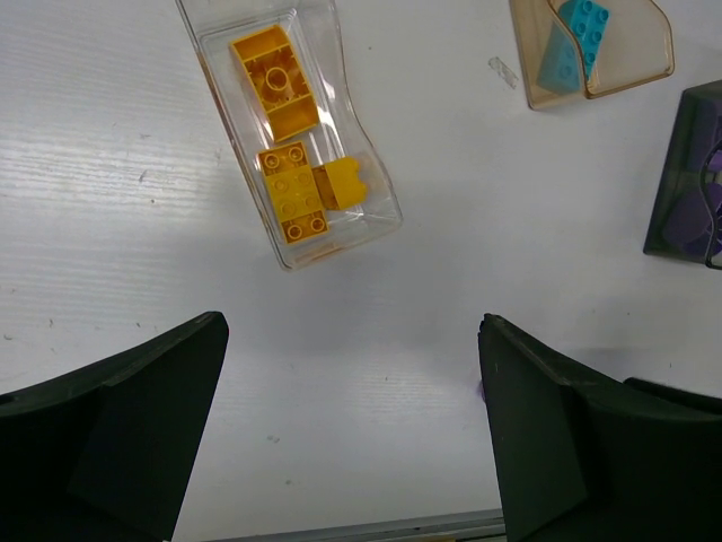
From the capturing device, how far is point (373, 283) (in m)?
0.343

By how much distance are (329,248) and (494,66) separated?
0.628ft

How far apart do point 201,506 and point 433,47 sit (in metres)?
0.385

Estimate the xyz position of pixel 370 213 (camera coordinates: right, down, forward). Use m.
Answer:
(0.007, -0.046, 0.333)

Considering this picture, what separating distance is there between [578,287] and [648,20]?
212mm

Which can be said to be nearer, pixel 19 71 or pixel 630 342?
pixel 19 71

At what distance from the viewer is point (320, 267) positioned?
0.329 metres

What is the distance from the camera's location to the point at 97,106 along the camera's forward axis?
0.271 meters

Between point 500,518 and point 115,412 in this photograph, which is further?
point 500,518

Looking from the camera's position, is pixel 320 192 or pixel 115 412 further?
pixel 320 192

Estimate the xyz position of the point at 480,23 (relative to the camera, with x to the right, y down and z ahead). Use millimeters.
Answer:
(90, -190, 332)

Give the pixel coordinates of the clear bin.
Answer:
(296, 124)

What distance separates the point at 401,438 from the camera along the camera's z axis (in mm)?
373

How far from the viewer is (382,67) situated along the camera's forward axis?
0.317 metres

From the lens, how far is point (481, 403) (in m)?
0.391

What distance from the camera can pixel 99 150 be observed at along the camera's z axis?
0.904 ft

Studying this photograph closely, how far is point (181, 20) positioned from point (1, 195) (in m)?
0.153

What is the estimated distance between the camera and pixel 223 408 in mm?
326

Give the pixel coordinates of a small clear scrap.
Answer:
[503,72]
